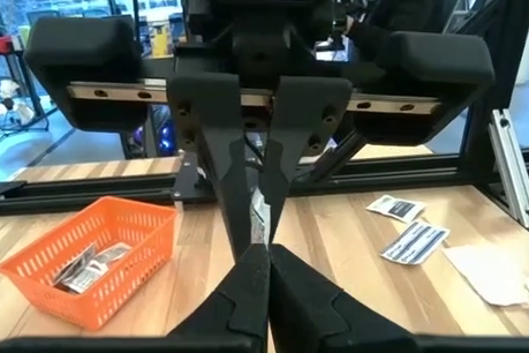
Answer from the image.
will need to grip the orange tray, how wide is it
Tell me briefly.
=> 15.7 centimeters, roughly.
